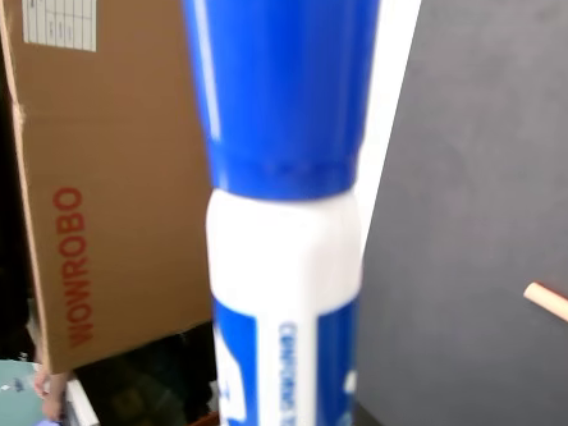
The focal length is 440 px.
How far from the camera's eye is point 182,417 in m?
2.160

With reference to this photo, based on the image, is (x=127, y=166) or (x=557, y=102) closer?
(x=557, y=102)

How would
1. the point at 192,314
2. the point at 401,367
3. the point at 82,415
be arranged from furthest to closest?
the point at 82,415
the point at 192,314
the point at 401,367

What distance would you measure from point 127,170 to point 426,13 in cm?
27.6

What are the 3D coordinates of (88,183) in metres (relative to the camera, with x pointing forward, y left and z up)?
(0.393, 0.169, 0.025)

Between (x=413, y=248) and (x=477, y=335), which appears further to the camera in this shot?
(x=413, y=248)

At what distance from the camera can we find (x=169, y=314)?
50.0cm

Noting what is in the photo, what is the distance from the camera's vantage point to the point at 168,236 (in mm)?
458

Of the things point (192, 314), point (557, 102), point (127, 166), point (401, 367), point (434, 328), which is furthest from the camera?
point (192, 314)

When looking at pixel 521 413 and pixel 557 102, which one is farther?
pixel 521 413

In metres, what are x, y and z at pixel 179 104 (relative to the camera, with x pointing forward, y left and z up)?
(0.410, 0.094, 0.098)

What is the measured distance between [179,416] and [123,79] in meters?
2.129

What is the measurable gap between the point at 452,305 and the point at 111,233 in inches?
12.06

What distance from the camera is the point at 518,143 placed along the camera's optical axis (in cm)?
24.9

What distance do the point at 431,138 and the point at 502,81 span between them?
0.176 ft

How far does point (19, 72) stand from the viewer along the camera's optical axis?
0.333m

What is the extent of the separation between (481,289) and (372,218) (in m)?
0.095

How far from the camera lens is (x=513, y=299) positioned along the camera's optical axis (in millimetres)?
263

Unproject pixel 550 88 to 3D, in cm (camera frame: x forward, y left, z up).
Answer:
(23.3, -14.0, 6.5)

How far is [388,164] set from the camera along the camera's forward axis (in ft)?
1.052

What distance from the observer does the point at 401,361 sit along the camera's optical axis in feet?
1.113

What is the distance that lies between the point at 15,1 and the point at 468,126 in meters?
0.312

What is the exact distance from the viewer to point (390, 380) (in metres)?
0.351
